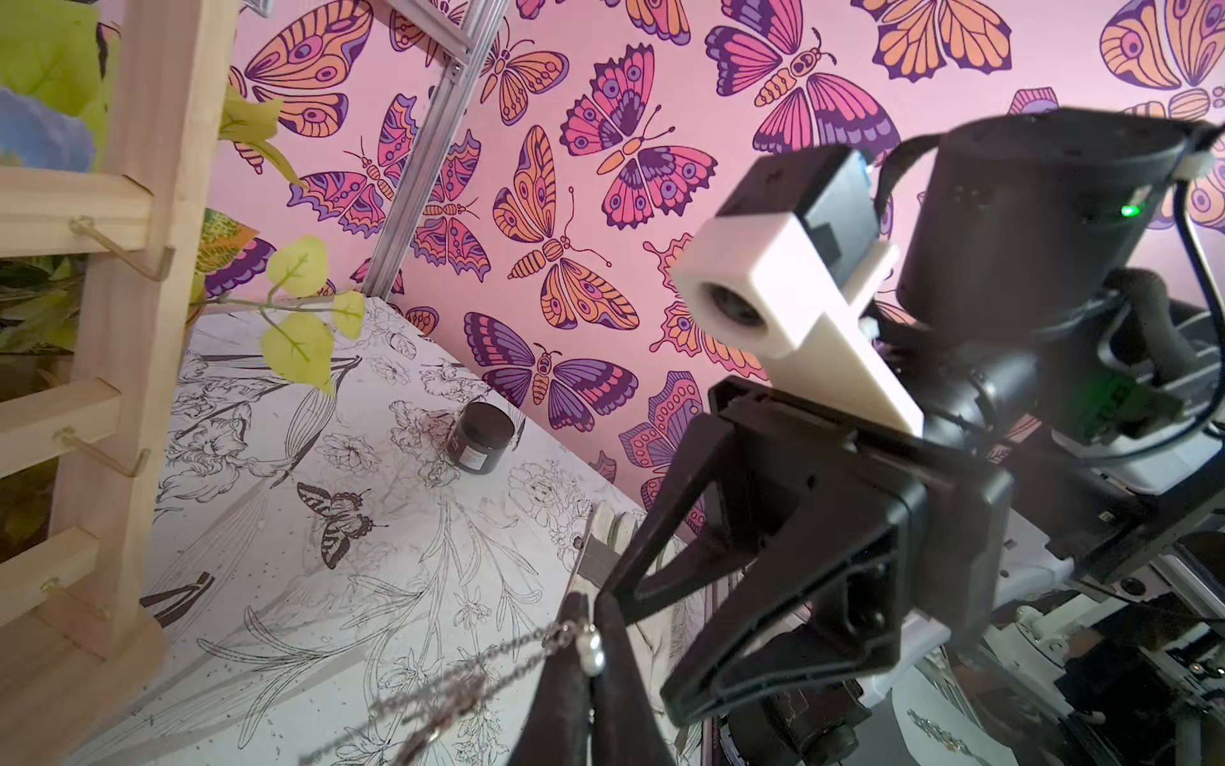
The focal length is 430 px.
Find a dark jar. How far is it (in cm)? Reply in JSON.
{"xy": [482, 432], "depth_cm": 53.8}
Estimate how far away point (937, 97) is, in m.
0.518
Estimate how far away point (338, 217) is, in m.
0.650
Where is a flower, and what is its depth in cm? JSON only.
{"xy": [346, 450], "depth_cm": 47.2}
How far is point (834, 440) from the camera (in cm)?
14.4
